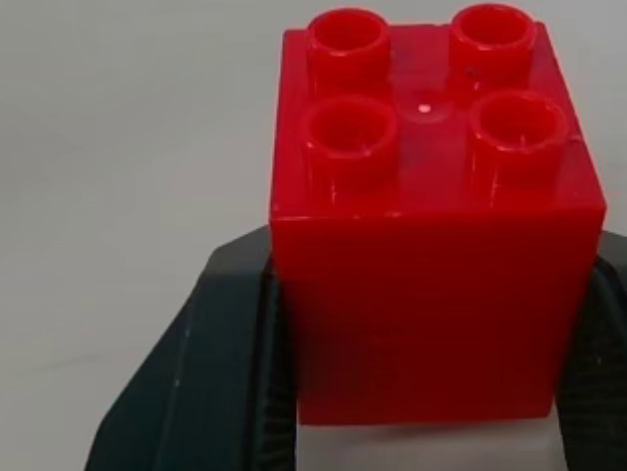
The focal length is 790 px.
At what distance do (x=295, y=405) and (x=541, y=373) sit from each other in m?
0.026

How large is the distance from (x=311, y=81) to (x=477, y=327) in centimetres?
3.1

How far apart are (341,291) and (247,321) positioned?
0.036 ft

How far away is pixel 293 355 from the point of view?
0.266ft

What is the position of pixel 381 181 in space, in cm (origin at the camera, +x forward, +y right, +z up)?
(7.2, 0.6, 0.5)

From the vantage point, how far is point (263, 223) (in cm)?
12.5

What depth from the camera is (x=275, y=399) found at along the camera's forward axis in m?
0.070

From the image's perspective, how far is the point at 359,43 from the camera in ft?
0.284

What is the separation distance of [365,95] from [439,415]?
0.037 m

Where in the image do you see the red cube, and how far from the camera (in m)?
(433, 211), 0.070 m

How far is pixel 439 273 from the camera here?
0.245ft

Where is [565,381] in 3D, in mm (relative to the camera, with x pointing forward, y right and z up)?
(83, 26, -15)

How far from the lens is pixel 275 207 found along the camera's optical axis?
2.85 inches

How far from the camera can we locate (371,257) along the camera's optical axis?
7.4cm

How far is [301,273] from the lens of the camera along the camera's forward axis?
2.98 inches
